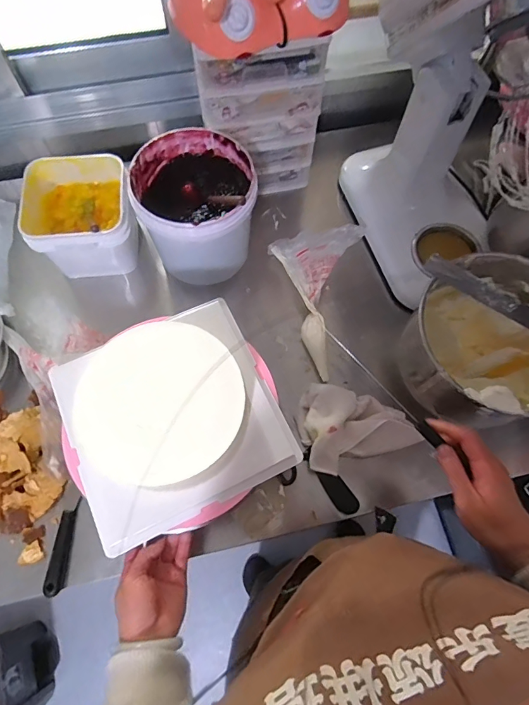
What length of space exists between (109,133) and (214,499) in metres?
0.78

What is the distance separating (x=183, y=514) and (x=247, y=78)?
0.64 meters

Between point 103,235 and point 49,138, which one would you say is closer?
point 103,235

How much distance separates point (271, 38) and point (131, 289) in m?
0.51

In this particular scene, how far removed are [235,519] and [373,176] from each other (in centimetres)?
64.5

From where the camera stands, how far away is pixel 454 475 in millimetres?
448

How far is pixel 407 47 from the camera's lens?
2.085 feet

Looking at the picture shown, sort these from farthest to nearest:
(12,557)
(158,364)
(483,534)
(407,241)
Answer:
(407,241), (12,557), (158,364), (483,534)

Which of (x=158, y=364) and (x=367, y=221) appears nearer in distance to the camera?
(x=158, y=364)

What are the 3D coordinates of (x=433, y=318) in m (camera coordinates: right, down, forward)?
(0.252, -0.052, 0.622)

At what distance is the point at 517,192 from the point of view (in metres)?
0.58

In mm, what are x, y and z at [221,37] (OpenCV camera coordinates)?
(-57, -415, 548)

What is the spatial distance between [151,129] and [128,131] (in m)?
0.05

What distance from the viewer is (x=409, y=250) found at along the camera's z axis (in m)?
0.77

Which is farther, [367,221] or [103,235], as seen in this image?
[367,221]

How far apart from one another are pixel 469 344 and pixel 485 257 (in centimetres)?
13.1

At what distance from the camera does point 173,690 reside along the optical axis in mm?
418

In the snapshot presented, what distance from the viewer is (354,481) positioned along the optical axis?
81.8 cm

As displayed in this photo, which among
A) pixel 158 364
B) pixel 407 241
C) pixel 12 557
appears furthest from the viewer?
pixel 407 241

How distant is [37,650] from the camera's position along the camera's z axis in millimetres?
1128

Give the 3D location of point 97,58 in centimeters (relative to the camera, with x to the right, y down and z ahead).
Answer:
(-31.6, -55.6, 78.6)

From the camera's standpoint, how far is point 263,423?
55.0 cm

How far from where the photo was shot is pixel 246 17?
53.7cm
